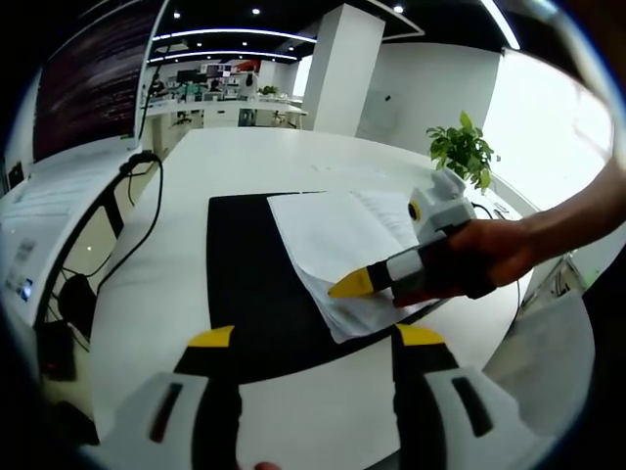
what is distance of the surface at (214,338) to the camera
0.084 meters
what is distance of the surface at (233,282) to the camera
0.224 meters
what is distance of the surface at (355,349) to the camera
0.190 meters
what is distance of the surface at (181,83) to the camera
3.358 meters
